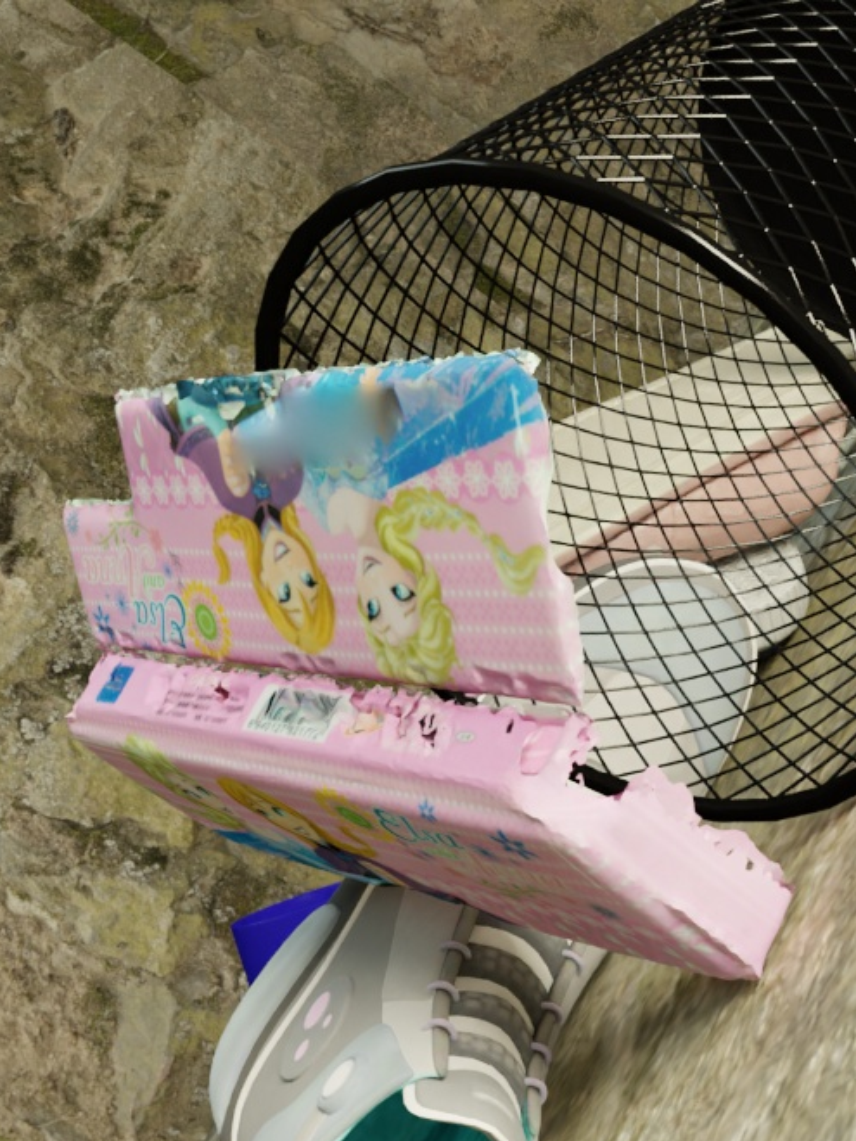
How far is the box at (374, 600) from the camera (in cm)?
40.6
